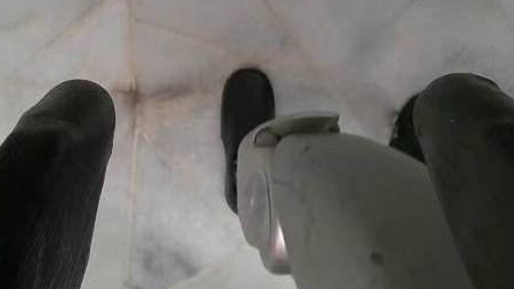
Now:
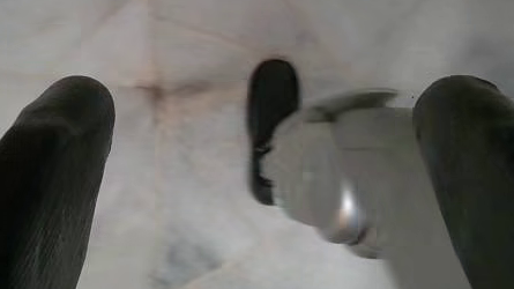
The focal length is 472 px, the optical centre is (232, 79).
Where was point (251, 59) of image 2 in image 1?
[231, 64]
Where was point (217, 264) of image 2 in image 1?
[195, 270]
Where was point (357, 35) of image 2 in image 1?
[339, 41]
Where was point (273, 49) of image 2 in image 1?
[254, 53]
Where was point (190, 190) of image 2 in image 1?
[167, 196]
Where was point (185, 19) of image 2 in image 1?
[164, 21]
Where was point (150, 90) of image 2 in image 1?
[128, 94]
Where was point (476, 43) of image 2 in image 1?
[455, 51]
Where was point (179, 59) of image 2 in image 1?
[158, 62]
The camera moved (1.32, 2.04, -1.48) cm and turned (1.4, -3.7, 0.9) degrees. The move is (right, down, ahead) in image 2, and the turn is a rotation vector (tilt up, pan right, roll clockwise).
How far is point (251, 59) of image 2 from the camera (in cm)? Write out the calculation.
In image 1: (231, 64)
Lens distortion: small
Corrected for the turn = (231, 64) rotated by (-1.4, 3.7, -0.9) degrees = (261, 75)
Disparity in y = 75 − 59 = 16 px
Pixels from centre = 75 − 79 = -4 px
Depth = (focal length × move down − pixels from centre × move ahead) / disparity = (472 × 2.04 − (-4) × (-1.48)) / 16 = (962.88 − 5.92) / 16 = 956.96 / 16 = 59.8 cm
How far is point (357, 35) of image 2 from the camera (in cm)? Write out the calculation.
In image 1: (339, 41)
Lens distortion: small
Corrected for the turn = (339, 41) rotated by (-1.4, 3.7, -0.9) degrees = (371, 50)
Disparity in y = 50 − 35 = 15 px
Pixels from centre = 50 − 79 = -29 px
Depth = (focal length × move down − pixels from centre × move ahead) / disparity = (472 × 2.04 − (-29) × (-1.48)) / 15 = (962.88 − 42.92) / 15 = 919.96 / 15 = 61.3 cm
